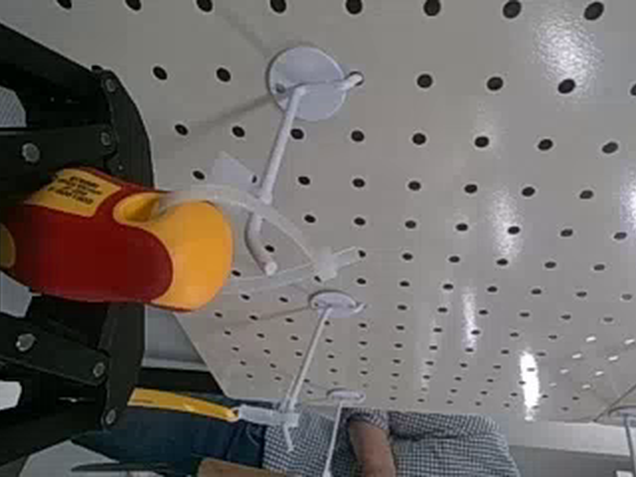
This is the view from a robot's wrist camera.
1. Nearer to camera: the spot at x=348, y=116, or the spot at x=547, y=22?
spot at x=547, y=22
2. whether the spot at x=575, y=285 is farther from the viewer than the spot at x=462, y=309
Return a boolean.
false
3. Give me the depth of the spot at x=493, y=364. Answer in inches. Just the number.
13.9
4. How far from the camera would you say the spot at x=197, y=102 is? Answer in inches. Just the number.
8.1
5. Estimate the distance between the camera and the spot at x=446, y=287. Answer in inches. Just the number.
11.0
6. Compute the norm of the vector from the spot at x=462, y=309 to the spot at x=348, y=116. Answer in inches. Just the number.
6.7
